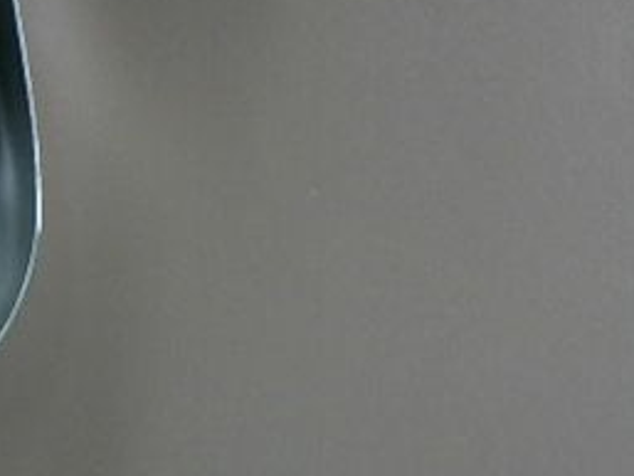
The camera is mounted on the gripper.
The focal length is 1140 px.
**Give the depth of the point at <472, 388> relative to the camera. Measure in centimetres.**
About 30.3 centimetres

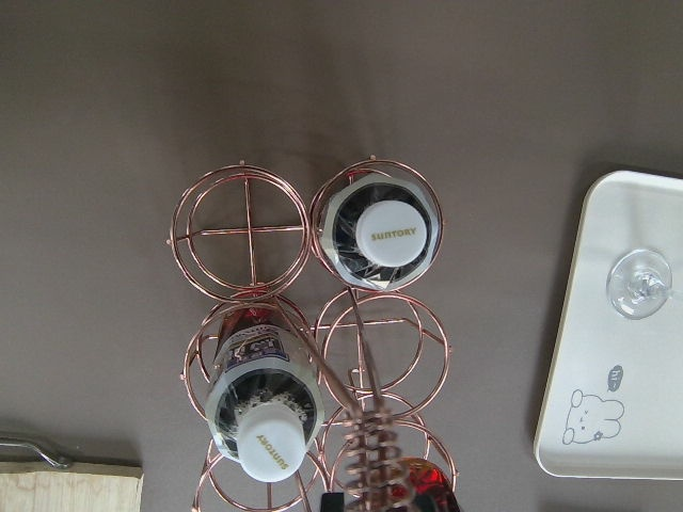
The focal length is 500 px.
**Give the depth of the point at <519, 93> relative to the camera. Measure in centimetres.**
About 43.5 centimetres

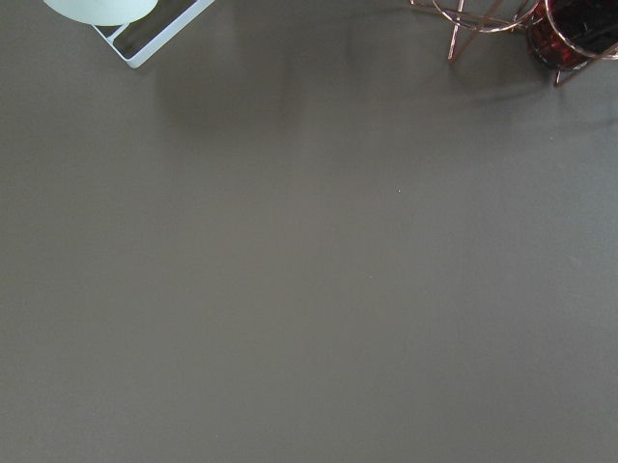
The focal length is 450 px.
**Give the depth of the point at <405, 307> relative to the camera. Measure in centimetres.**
About 36.2 centimetres

